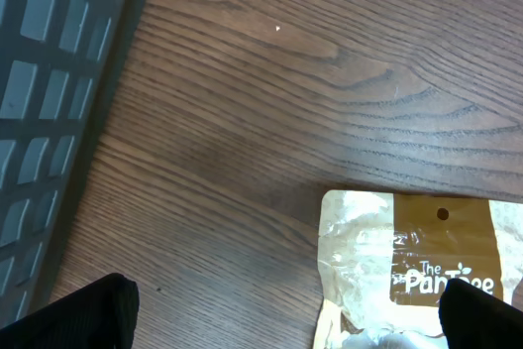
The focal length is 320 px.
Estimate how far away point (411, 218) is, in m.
0.192
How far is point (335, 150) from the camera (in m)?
0.229
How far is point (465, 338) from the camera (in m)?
0.083
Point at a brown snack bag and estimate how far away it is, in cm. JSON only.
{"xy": [403, 242], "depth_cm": 18.8}
